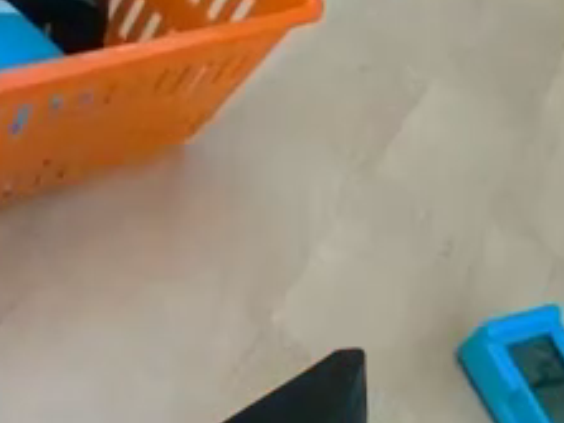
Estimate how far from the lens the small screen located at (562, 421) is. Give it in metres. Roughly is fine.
roughly 0.22 metres
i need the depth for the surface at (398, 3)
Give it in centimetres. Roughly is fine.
roughly 36 centimetres
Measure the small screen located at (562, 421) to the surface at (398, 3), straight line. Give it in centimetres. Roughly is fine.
roughly 21 centimetres
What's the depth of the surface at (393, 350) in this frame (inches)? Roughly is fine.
roughly 9 inches
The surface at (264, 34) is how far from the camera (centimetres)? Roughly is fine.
roughly 21 centimetres
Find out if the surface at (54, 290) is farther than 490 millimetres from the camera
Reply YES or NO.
NO
